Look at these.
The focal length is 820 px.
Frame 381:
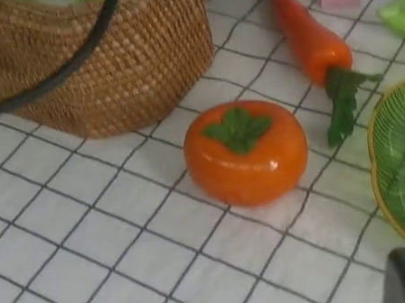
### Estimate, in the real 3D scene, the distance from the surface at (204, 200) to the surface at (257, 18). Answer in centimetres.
around 22.1 centimeters

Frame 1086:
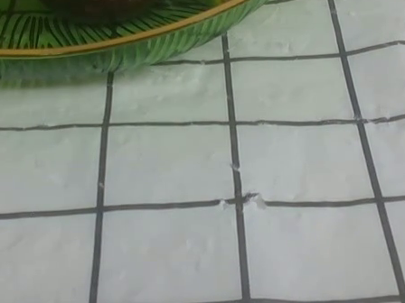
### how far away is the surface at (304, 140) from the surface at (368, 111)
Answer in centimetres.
around 3.0 centimeters

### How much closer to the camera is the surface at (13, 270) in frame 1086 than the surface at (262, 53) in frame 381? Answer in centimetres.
45.4 centimeters

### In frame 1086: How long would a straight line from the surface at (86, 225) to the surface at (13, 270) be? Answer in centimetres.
around 2.8 centimeters

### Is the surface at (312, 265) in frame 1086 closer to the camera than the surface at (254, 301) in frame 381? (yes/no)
yes

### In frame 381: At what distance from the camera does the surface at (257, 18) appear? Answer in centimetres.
around 76.1 centimeters

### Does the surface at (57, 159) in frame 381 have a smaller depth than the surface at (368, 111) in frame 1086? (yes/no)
no

